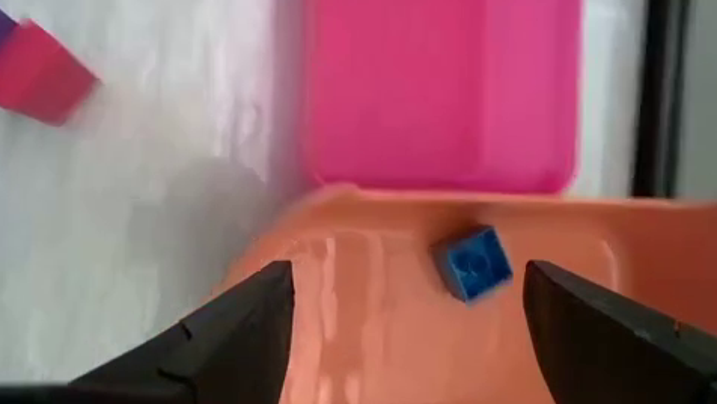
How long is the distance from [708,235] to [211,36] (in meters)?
0.267

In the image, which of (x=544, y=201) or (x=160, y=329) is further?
(x=160, y=329)

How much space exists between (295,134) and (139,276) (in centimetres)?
10.5

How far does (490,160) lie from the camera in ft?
0.938

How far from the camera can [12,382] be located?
0.223 metres

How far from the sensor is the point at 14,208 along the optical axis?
22.2 cm

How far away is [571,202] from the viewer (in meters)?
0.214

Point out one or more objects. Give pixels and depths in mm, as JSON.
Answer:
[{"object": "orange tub", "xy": [372, 371], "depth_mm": 269}, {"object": "small blue cube", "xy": [473, 261], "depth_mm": 260}]

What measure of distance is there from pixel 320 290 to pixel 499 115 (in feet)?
0.473

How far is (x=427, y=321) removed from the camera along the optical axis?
27.8 centimetres

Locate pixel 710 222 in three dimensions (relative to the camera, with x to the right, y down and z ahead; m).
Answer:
(0.169, 0.010, 0.235)

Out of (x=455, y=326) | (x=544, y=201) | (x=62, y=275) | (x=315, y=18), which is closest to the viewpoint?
(x=544, y=201)

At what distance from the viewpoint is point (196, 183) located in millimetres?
243

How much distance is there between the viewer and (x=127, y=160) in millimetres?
234

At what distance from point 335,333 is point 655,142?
9.13 inches

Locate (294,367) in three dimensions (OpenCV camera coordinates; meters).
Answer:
(-0.034, 0.086, 0.256)

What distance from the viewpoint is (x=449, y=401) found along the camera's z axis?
0.926ft

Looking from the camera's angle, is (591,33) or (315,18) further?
(591,33)
